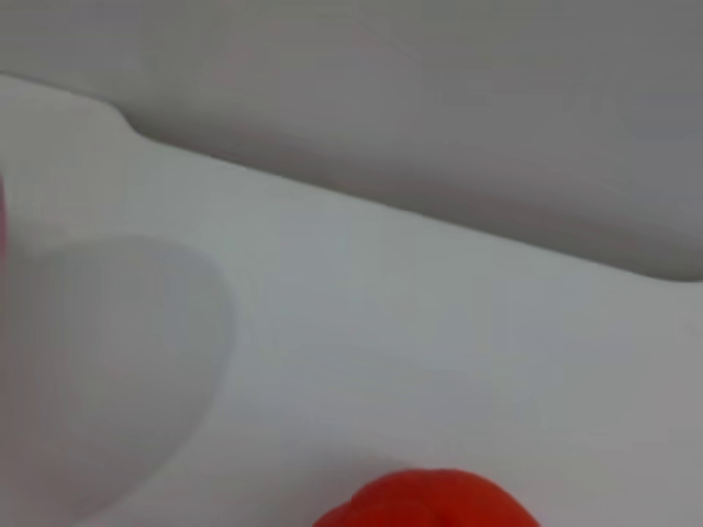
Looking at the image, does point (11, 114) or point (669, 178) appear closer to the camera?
point (669, 178)

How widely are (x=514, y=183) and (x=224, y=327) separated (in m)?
0.167

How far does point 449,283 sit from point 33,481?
0.662 feet

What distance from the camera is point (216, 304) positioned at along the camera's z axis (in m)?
0.327

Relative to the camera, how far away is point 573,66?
0.964 ft

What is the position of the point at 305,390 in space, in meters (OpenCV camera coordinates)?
(-0.023, 0.055, 0.292)

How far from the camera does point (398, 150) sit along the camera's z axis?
0.369m

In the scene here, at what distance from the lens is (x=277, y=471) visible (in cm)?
26.6

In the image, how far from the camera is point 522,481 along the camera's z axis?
0.855 ft

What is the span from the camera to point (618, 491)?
0.257m

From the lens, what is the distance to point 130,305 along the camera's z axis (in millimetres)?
327

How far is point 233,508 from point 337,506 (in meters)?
0.040

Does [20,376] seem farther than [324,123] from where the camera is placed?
No

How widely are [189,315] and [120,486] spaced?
87 mm

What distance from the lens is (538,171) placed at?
341 millimetres

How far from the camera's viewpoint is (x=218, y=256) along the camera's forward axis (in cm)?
34.9

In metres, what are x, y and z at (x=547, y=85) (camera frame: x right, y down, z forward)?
(0.086, -0.082, 0.305)

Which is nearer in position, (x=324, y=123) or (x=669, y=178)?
(x=669, y=178)

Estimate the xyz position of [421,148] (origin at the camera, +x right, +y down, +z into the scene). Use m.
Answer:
(0.034, -0.063, 0.362)

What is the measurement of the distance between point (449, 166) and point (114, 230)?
18.6cm

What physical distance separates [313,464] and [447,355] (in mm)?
79
